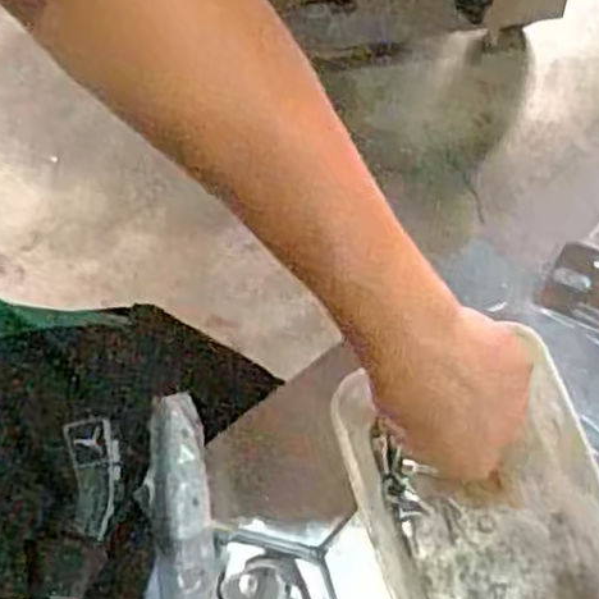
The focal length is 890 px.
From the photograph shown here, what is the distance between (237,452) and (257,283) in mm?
813

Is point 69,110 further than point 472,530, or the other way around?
point 69,110

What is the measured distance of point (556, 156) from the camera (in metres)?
1.397

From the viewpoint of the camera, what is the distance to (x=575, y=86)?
4.770 feet

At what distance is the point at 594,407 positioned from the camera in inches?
23.29

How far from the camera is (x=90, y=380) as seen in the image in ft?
1.767

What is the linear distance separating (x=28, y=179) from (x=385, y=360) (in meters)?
1.184

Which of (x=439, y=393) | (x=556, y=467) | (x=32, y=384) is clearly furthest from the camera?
(x=556, y=467)

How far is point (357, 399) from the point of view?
0.562 m

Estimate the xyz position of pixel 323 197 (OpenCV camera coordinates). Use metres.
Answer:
(0.012, -0.044, 0.396)

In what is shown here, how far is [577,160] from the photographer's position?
1.390 meters

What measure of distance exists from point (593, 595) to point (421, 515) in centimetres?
12.3

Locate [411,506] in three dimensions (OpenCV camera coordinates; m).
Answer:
(0.074, 0.137, 0.578)

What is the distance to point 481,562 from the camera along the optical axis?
1.881ft

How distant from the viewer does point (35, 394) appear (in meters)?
0.501

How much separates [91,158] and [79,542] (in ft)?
3.544

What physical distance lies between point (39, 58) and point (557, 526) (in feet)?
4.282

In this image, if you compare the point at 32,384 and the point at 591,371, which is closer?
the point at 32,384

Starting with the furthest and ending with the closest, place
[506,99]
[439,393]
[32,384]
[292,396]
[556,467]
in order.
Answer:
[506,99], [292,396], [556,467], [32,384], [439,393]

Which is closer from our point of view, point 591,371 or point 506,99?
point 591,371

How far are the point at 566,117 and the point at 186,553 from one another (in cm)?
109.6

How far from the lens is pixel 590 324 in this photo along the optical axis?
0.596 metres

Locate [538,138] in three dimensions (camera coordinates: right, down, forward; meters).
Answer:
(0.387, -0.258, 1.413)
